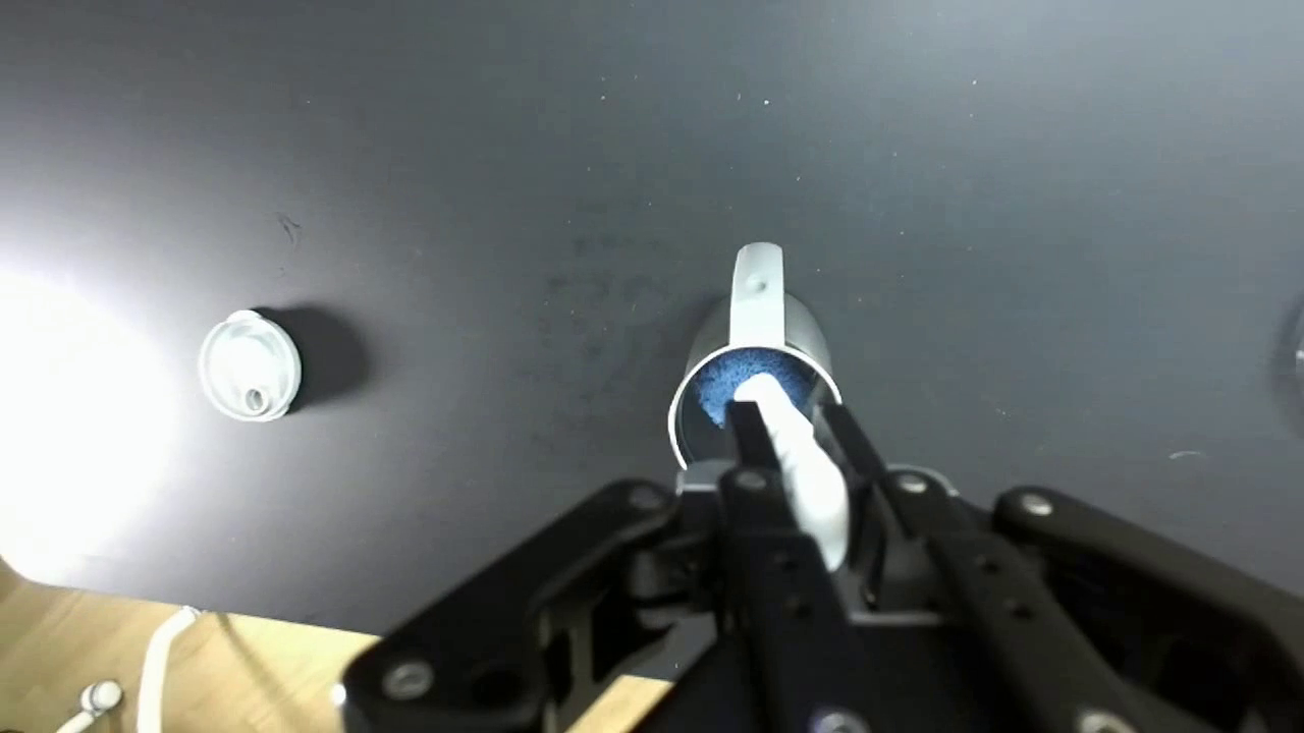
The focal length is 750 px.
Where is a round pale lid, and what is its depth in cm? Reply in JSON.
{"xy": [250, 368], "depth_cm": 62.6}
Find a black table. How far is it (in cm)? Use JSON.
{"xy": [490, 183], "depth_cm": 58.3}
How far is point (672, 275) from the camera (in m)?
0.579
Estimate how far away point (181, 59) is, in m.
0.594
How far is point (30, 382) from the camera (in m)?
0.672
